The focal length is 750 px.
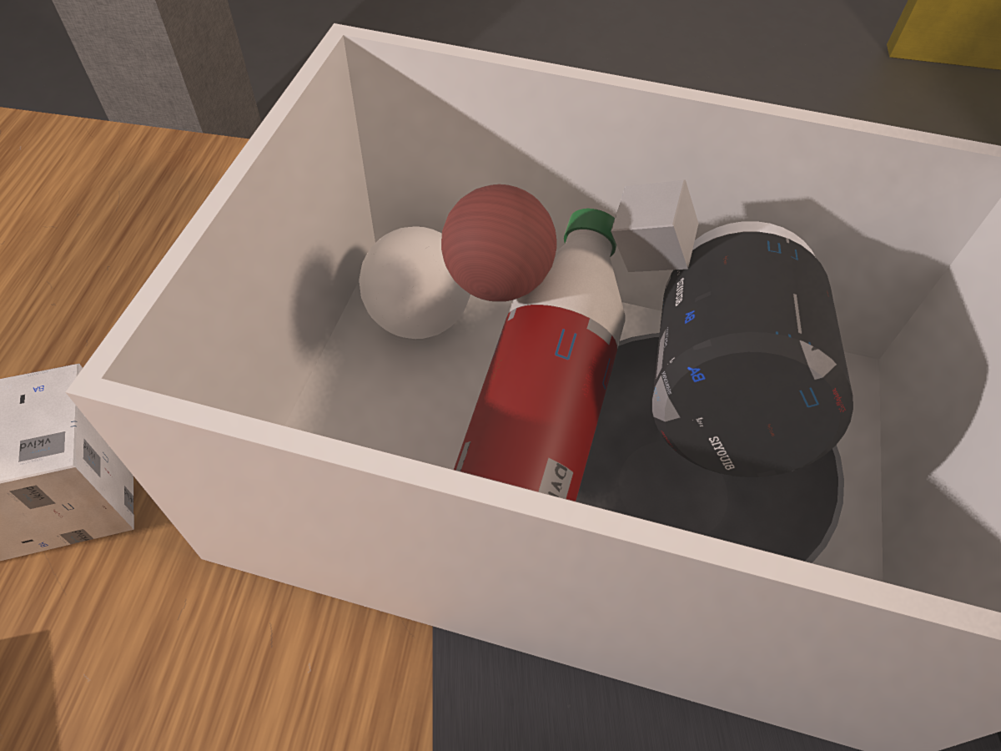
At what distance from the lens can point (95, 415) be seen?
293 millimetres

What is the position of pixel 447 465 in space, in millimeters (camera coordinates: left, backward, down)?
(32, -456, 54)

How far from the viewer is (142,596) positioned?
0.411 m

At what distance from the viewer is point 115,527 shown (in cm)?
42.4

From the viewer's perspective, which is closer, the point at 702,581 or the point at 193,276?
the point at 702,581

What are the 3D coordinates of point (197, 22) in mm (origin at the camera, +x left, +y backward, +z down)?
(529, -1316, -617)

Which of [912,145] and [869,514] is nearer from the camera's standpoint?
[912,145]

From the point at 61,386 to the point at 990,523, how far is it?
452 millimetres

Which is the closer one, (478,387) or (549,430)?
(549,430)

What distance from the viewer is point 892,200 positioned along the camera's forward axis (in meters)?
0.411

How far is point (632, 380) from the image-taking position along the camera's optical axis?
46.6 centimetres

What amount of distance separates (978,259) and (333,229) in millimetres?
367

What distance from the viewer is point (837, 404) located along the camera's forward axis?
12.80 inches

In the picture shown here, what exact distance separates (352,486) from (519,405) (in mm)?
99

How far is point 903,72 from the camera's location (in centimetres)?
201.7

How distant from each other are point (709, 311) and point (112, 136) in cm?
53.3

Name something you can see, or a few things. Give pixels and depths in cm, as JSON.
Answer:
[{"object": "ball", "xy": [499, 243], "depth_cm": 34.4}, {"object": "jar", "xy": [751, 355], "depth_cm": 31.9}]

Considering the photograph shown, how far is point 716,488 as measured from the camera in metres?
0.448
